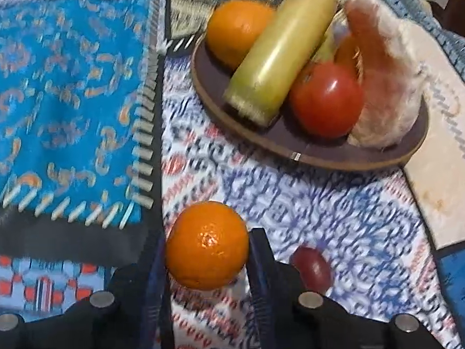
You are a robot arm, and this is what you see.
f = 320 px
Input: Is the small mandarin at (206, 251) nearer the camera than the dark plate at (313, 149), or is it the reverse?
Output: the small mandarin
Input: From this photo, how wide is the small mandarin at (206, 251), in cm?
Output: 2.9 cm
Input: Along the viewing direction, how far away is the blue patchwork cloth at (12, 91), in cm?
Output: 20.3 cm
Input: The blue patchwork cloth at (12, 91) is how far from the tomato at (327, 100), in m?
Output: 0.216 m
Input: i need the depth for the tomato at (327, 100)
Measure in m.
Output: 0.182 m
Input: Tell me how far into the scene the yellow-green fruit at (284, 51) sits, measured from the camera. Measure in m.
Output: 0.191 m
